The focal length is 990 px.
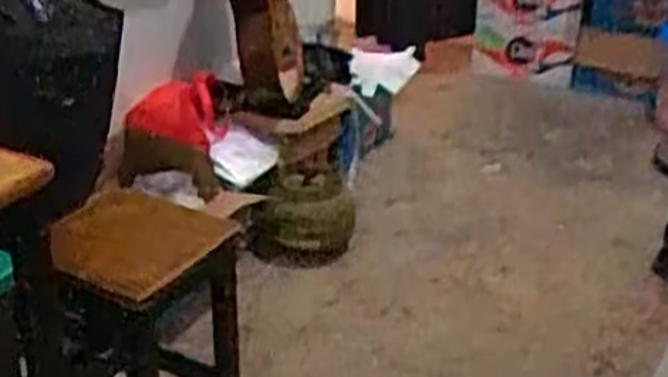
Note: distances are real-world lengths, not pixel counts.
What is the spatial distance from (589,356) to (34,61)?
4.389 ft

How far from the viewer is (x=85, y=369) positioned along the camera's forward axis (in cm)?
195.7

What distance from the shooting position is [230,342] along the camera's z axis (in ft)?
6.052

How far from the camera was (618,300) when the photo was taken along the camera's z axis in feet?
8.418

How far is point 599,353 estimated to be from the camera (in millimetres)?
2220

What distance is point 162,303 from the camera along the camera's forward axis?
1.858 m

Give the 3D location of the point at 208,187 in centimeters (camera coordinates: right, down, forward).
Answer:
(-29.4, -0.4, 228.6)

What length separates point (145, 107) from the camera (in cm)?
236.4

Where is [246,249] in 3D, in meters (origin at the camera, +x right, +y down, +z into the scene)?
(-0.233, 0.163, 2.610)

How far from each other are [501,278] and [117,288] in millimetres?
1169

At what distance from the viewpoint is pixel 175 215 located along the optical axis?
1.796 metres

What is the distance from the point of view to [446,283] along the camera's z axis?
7.947ft

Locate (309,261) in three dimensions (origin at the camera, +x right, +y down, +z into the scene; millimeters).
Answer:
(-67, 191, 2588)

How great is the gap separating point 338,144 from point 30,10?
3.256ft

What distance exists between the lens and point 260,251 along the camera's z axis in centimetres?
261.7
